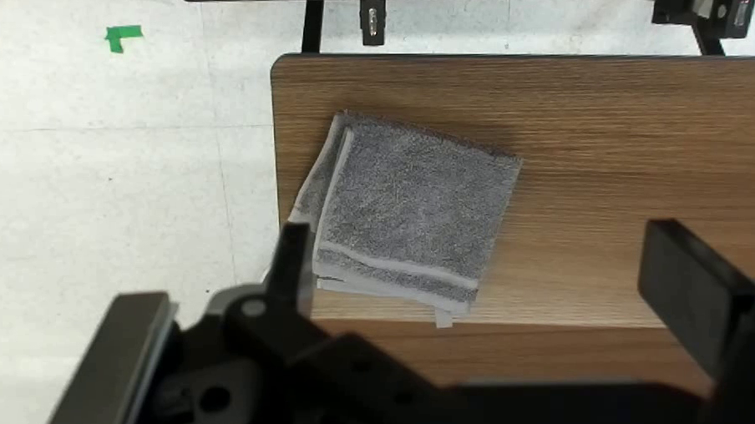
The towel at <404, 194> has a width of 18.5cm.
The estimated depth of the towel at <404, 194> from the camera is 55.2cm.
